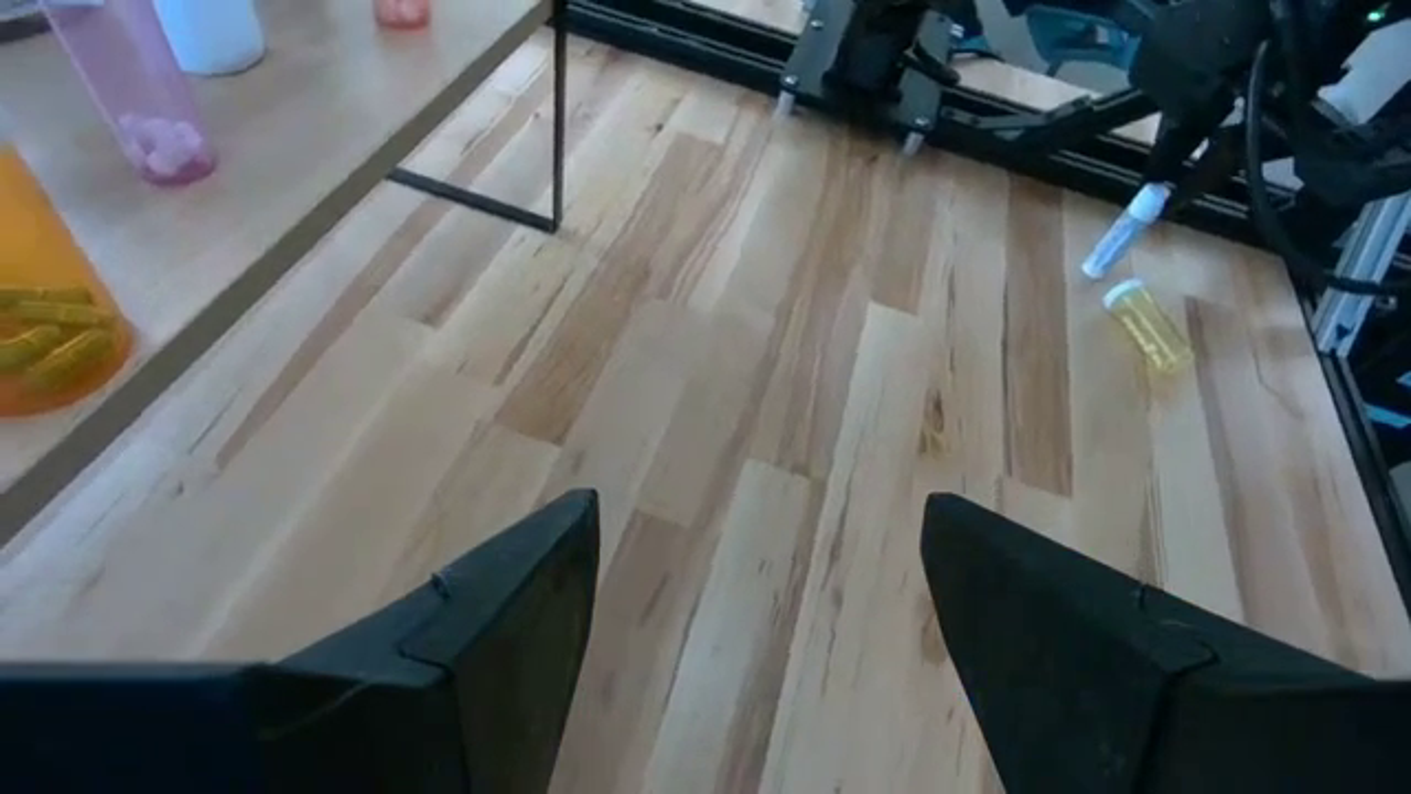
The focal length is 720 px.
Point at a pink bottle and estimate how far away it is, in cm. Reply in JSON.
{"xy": [168, 140], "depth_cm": 21.1}
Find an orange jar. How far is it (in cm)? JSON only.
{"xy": [67, 334], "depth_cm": 16.3}
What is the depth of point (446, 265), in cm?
41.8
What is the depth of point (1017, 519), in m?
0.377
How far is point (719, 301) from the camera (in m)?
0.437
